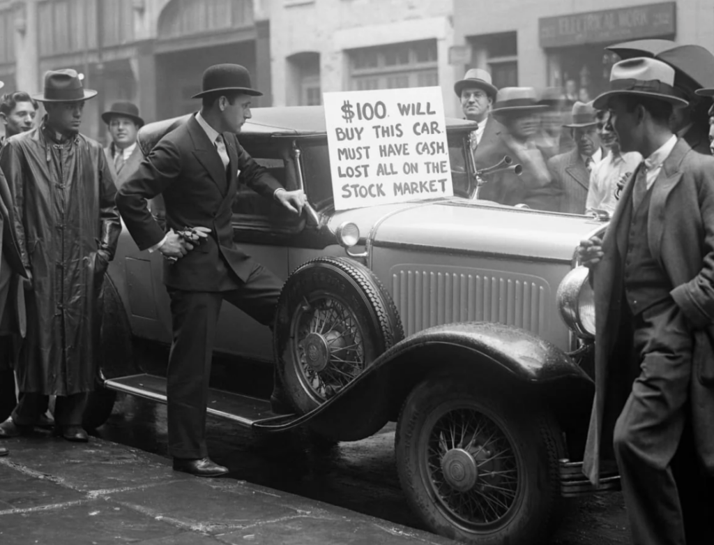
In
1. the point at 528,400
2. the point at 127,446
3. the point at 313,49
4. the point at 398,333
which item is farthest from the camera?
the point at 313,49

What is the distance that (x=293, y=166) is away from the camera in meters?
5.86

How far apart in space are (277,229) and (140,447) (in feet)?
5.33

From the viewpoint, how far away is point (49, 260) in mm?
6211

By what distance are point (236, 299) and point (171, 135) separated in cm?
87

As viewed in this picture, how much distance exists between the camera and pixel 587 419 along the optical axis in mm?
4523

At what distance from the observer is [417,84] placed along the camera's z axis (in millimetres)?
17797

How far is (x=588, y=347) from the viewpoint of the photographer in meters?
4.63

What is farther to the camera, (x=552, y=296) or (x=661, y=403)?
(x=552, y=296)

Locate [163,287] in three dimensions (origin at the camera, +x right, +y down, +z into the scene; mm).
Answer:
(-1128, 85, 6582)

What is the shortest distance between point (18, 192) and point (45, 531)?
92.3 inches

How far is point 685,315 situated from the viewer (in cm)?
360

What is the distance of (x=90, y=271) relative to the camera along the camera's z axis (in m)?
6.33

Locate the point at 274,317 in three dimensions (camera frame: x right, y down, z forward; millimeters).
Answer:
(-411, 225, 5613)

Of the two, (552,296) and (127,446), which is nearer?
(552,296)

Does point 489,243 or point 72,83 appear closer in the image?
point 489,243

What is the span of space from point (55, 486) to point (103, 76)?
20219mm

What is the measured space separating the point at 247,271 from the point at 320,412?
3.11 feet

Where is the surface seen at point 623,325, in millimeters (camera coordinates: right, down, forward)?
(930, 185, 3947)

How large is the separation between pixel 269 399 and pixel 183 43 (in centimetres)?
1715

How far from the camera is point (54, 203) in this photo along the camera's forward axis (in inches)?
245

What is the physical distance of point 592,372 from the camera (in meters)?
4.63

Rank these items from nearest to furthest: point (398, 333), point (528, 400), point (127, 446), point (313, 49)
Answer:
point (528, 400) → point (398, 333) → point (127, 446) → point (313, 49)
